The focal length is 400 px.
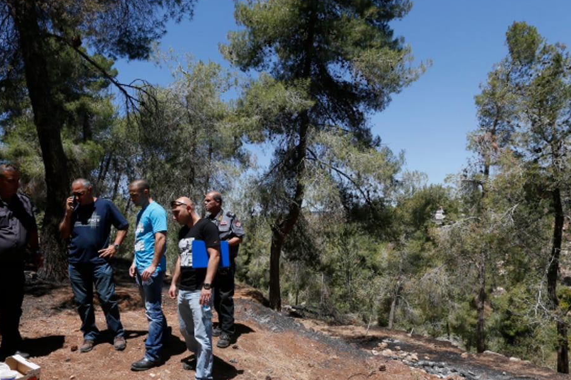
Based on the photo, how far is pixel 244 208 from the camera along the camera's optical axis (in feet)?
34.1

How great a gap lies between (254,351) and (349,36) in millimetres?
7463

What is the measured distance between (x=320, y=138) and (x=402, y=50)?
115 inches

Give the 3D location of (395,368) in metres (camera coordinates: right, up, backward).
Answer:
(1.43, -2.35, -5.12)

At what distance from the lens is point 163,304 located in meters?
6.76

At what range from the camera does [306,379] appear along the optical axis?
4.42m

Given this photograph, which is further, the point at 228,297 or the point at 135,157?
the point at 135,157

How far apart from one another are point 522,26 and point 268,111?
8274 mm

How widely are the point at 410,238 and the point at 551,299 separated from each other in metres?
12.4

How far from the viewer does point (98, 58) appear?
16.1 meters

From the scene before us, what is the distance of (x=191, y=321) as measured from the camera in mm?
3610

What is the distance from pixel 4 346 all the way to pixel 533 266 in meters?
11.4

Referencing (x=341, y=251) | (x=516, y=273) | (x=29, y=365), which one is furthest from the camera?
(x=341, y=251)

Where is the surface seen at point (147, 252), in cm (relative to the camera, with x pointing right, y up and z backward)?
(-136, -62, -385)

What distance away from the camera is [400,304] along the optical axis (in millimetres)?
21910

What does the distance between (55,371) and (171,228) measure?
9.52 metres

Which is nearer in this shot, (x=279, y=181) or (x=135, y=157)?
(x=279, y=181)

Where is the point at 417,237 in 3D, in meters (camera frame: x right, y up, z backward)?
(7.19, -2.66, -21.84)

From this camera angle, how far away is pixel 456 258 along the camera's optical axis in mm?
12734

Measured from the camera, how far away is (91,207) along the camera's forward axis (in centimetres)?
407

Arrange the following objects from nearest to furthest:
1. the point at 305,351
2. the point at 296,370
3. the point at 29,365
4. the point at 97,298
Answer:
the point at 29,365, the point at 296,370, the point at 305,351, the point at 97,298

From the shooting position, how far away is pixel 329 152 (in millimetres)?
9716

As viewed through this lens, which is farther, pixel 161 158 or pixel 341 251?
pixel 341 251
